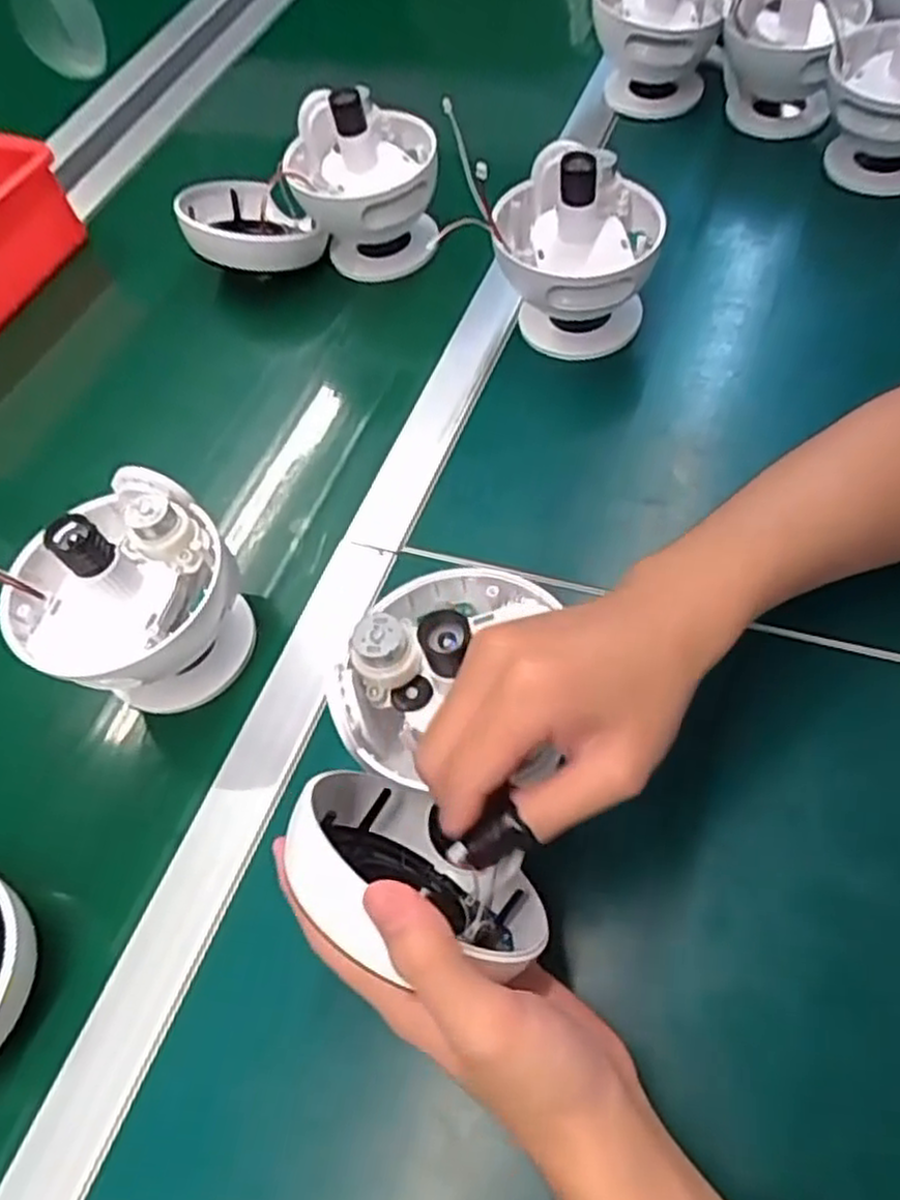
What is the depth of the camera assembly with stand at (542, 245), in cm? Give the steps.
Opposite edges: (448, 97), (576, 362)
Real span ≈ 21.1 cm
Apparent span = sqrt((576 - 448)^2 + (362 - 97)^2) = 294 px
Focal length ≈ 770 px
Distance from the camera = focal length * real span / apparent span = 770 * 21.1 / 294 = 55.3 cm
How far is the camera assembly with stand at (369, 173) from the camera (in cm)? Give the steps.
Opposite edges: (358, 86), (358, 282)
Real span ≈ 15.8 cm
Apparent span = 282 - 86 = 196 px
Distance from the camera = focal length * real span / apparent span = 770 * 15.8 / 196 = 62.1 cm
